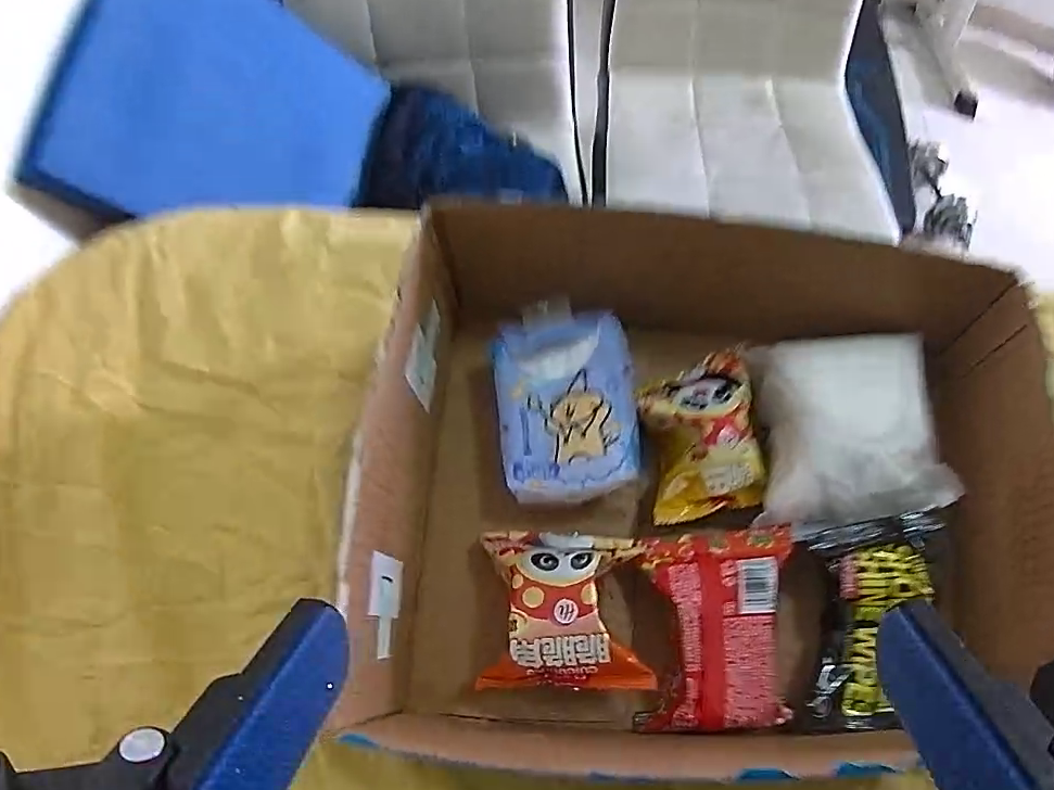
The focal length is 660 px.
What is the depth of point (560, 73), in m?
0.798
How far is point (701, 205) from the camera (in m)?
0.824
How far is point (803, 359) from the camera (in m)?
0.339
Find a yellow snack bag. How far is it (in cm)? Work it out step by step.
Pixel: (705, 438)
Edges: (689, 370), (713, 514)
Apparent size = sqrt((713 - 689)^2 + (514 - 370)^2) = 146 px
True size ≈ 7.8 cm
Depth = focal length * true size / apparent size = 660 * 7.8 / 146 = 35.3 cm
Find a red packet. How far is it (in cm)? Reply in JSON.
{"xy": [723, 631], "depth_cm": 30.1}
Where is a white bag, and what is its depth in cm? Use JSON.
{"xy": [853, 424], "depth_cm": 32.1}
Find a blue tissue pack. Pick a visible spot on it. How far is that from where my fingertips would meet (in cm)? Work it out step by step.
Where the fingertips would meet: at (614, 574), depth ≈ 13.1 cm
Blue tissue pack: at (564, 424), depth ≈ 33.5 cm
Forward = object depth - fingertip depth = 33.5 - 13.1 = 20.4 cm
Right of the fingertips ≈ -2.6 cm
Down from the fingertips ≈ -2.4 cm
Total distance = sqrt(forward^2 + right^2 + down^2) = sqrt(20.4^2 + (-2.6)^2 + (-2.4)^2) = 20.7 cm
